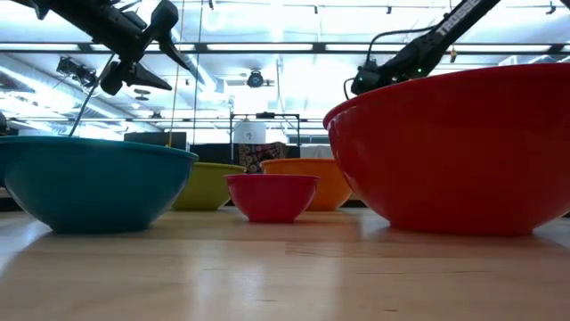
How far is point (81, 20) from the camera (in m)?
0.426
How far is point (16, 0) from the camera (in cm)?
43.3
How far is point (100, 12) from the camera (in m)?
0.432
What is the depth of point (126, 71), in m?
0.501
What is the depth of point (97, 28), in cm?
43.8
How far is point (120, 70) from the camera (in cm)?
50.0
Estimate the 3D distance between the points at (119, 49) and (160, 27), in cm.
7.7
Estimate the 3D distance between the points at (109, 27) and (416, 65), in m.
0.535
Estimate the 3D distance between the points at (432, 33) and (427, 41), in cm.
1.9
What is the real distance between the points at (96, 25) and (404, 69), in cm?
54.2
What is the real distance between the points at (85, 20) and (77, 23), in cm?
1.5
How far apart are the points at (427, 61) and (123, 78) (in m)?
0.566
